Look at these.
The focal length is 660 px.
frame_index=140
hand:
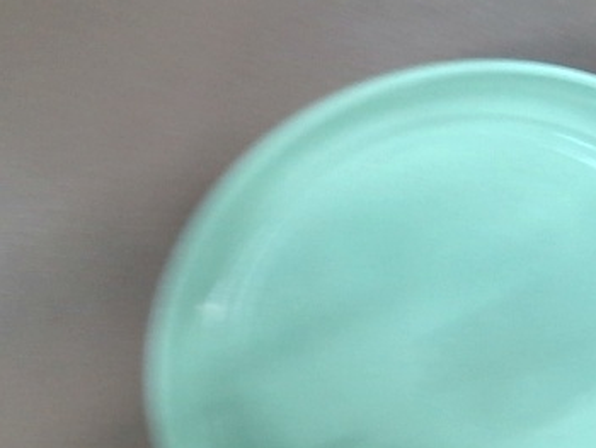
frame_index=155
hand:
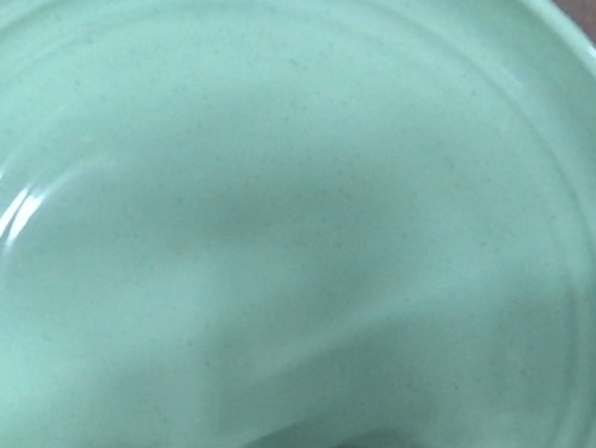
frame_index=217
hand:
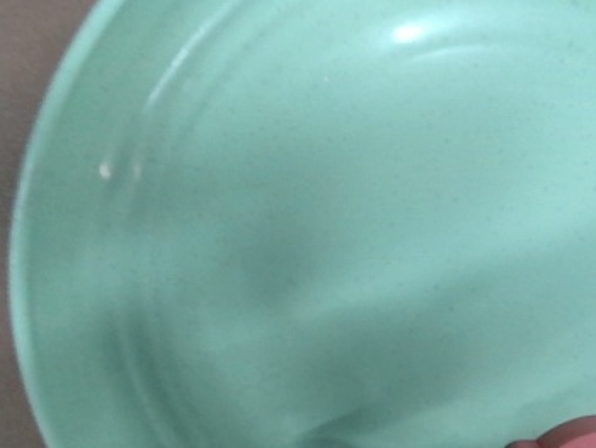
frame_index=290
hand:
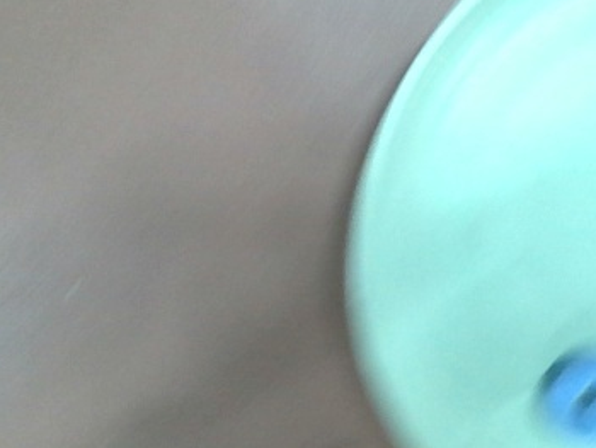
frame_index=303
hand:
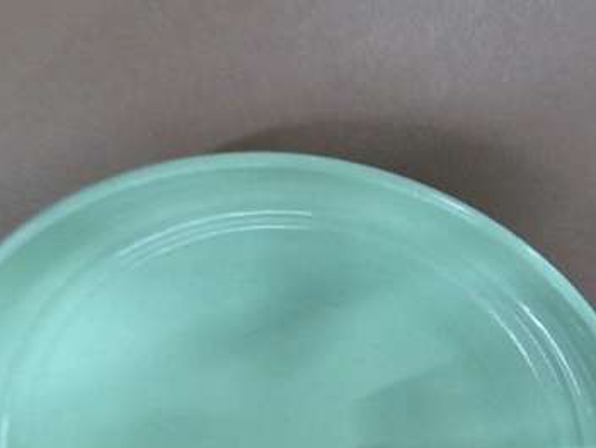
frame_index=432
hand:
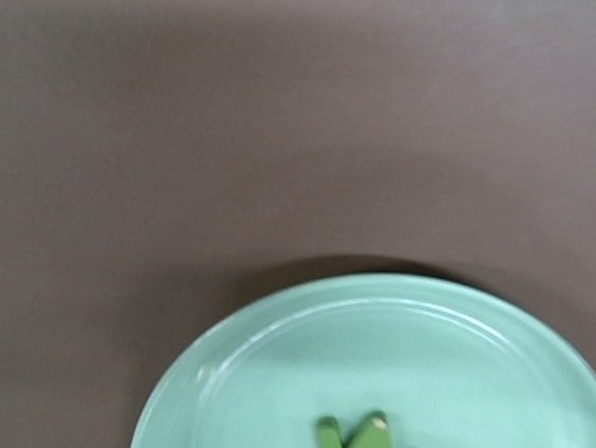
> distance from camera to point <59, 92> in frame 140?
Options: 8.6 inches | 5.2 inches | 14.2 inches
8.6 inches
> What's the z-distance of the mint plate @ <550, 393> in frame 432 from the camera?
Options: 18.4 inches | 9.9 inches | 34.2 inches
9.9 inches
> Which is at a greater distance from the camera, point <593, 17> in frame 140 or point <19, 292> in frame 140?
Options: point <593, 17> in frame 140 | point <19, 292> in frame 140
point <19, 292> in frame 140
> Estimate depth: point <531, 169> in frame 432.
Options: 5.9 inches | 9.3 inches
9.3 inches
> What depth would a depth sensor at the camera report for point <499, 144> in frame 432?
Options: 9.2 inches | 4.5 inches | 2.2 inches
9.2 inches
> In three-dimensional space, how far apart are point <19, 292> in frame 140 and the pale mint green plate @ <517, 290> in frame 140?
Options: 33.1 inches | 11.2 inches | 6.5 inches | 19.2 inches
6.5 inches
